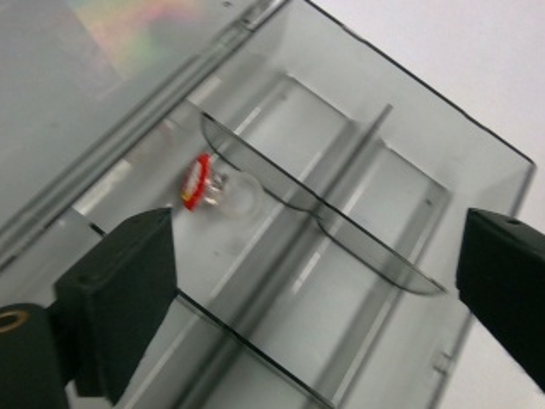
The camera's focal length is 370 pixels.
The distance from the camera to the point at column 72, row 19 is 7.0 inches.
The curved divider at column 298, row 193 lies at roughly 6.0 inches from the camera.
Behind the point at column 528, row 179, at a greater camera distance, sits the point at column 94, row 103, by 1.0 inches.
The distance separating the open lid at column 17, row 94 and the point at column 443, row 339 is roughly 7.7 inches.
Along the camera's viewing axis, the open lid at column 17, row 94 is 6.4 inches out.
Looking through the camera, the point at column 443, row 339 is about 4.8 inches away.
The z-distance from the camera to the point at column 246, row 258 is 6.1 inches.
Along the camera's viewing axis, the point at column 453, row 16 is 9.1 inches out.
